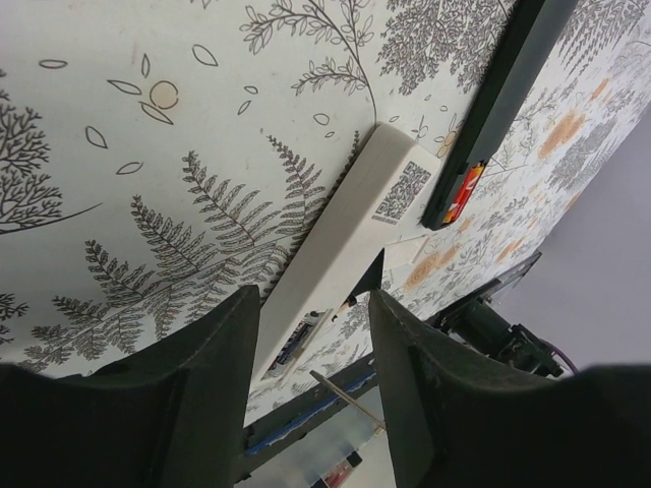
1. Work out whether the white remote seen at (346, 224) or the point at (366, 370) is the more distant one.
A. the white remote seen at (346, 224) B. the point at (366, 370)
B.
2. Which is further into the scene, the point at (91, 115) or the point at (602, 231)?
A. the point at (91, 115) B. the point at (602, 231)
B.
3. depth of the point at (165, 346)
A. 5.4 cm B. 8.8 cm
B.
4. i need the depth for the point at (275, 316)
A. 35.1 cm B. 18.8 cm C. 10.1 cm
B.
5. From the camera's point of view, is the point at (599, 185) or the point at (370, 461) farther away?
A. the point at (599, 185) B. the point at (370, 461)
B.
